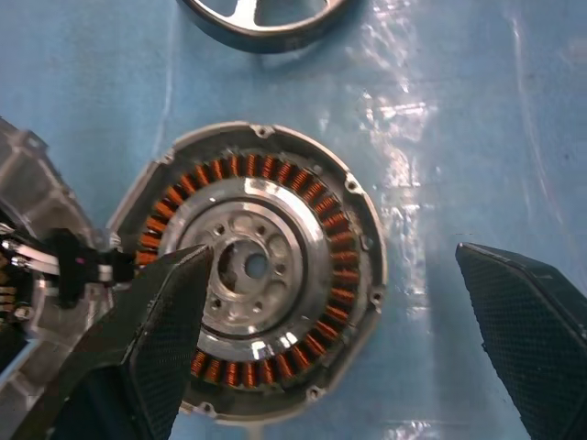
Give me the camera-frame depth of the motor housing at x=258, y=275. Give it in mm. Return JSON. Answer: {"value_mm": 120}
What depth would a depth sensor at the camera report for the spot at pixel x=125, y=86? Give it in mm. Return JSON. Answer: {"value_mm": 160}
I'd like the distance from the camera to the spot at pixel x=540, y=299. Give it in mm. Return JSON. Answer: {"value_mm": 67}
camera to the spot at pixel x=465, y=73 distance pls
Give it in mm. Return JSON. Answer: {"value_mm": 131}
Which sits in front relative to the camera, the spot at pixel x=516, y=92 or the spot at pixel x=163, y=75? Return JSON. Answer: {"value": "spot at pixel x=516, y=92"}
